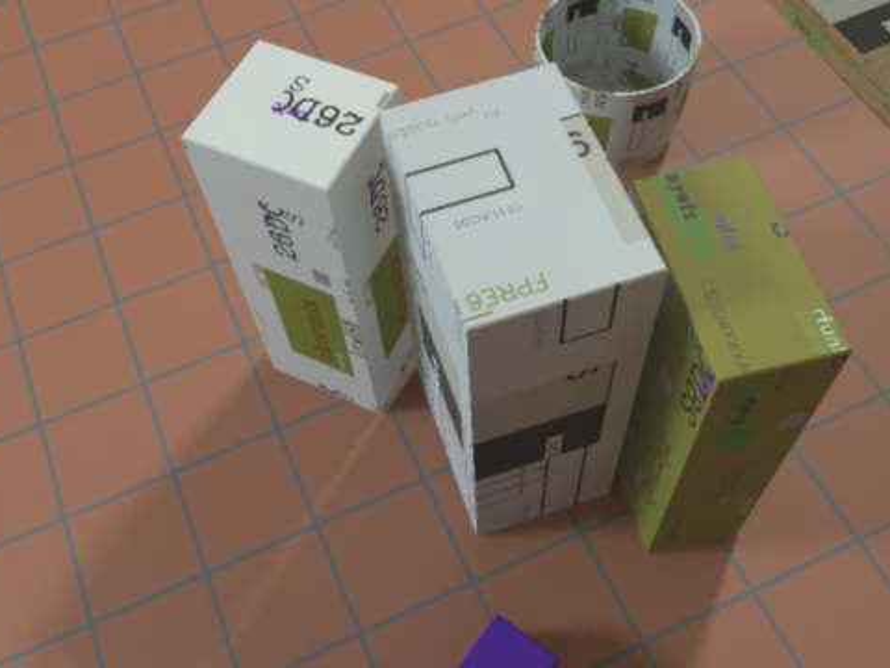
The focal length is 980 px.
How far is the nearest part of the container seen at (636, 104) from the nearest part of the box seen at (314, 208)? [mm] Roughly 138 millimetres.
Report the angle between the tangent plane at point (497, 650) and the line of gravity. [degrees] Roughly 90°.
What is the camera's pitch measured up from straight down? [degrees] Roughly 31°.
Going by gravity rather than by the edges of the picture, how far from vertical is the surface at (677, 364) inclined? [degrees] Roughly 0°.
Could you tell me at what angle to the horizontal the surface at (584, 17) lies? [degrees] Roughly 88°.
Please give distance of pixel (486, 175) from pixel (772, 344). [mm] Roughly 110 millimetres.
